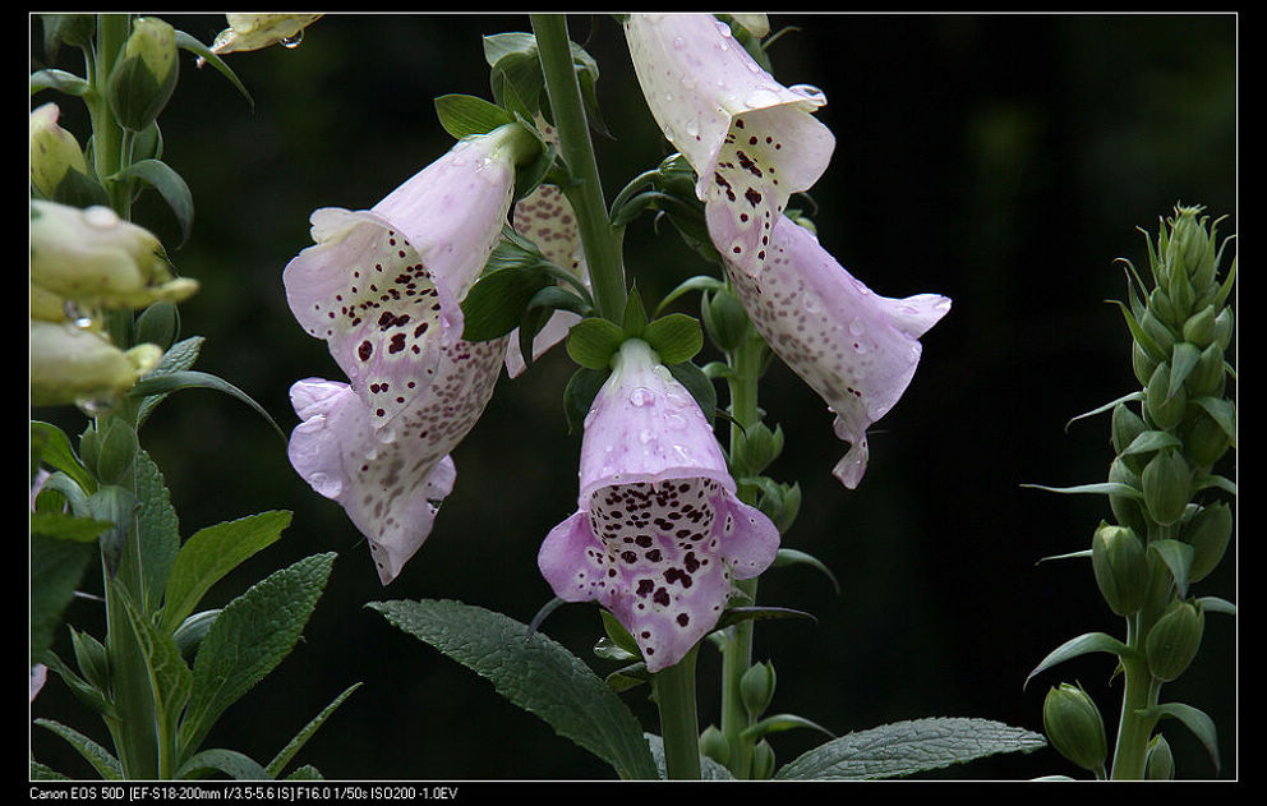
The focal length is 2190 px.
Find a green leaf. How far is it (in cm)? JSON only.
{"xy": [531, 676], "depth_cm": 39.1}
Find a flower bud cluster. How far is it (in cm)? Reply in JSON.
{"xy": [1171, 445], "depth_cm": 37.9}
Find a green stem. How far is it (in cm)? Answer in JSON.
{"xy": [741, 634], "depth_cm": 46.2}
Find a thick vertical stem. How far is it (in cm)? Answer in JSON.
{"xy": [580, 165], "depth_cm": 39.0}
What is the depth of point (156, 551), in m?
0.413
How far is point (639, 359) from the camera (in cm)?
38.6
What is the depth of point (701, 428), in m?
0.380
